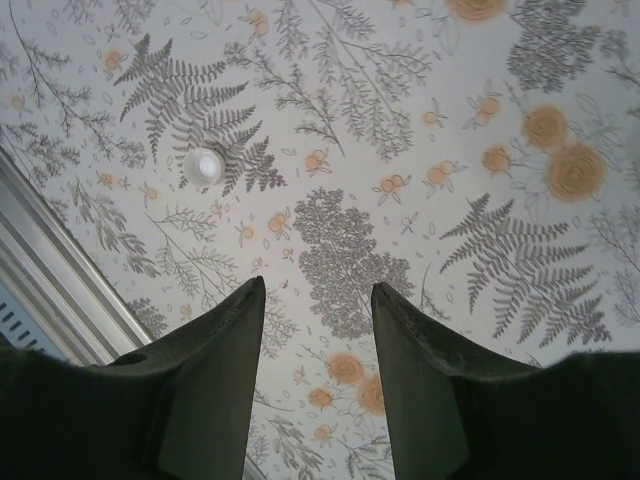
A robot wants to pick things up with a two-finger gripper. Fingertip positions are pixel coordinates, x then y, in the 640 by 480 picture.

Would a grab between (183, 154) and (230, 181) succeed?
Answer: Yes

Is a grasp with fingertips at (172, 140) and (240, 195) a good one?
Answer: Yes

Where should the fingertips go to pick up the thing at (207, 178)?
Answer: [[200, 134], [213, 199]]

